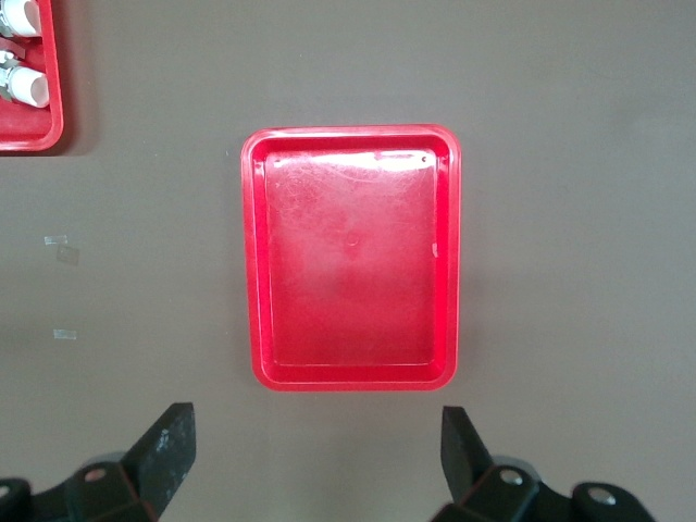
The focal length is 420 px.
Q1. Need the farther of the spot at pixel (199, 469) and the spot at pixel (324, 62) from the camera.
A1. The spot at pixel (199, 469)

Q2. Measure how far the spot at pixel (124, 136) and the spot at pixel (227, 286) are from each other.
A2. 0.234 m

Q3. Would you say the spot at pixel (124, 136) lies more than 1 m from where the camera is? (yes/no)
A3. No

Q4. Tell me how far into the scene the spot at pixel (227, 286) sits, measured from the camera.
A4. 0.562 m

